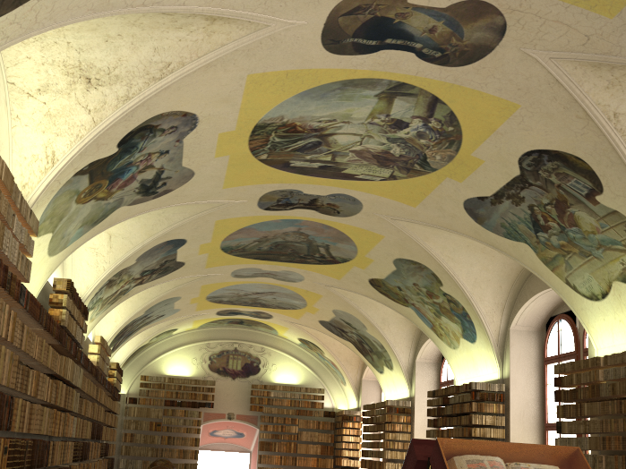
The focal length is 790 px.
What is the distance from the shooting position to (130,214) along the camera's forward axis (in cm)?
1592

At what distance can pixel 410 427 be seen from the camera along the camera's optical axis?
1095 inches

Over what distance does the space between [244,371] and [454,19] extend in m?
28.0

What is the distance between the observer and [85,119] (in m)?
11.2

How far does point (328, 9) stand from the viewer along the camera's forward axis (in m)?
10.5

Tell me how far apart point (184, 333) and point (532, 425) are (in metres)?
20.2

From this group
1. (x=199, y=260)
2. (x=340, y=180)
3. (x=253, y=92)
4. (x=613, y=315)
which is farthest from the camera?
(x=199, y=260)

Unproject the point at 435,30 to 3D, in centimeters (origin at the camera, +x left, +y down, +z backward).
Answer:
(-165, -275, -1108)

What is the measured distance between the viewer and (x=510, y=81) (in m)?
12.0

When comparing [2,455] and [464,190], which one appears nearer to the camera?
[2,455]

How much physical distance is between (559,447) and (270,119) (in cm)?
842

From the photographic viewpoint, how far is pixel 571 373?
15.7m

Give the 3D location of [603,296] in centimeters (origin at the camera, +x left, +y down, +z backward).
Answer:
(-550, 119, -1541)

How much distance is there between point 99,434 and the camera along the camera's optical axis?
24.2 metres

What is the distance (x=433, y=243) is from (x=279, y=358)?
19.2 metres

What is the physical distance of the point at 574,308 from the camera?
16473 mm

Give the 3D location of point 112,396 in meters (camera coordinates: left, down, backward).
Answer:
(7.83, 6.34, -30.32)

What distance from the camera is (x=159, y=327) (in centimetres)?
3342

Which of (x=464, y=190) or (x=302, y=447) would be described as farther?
(x=302, y=447)

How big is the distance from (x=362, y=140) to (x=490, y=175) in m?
2.45

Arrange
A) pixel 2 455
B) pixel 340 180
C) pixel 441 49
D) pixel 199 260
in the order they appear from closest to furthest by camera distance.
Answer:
pixel 2 455, pixel 441 49, pixel 340 180, pixel 199 260

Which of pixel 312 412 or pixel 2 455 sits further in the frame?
pixel 312 412

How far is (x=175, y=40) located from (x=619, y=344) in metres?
10.2
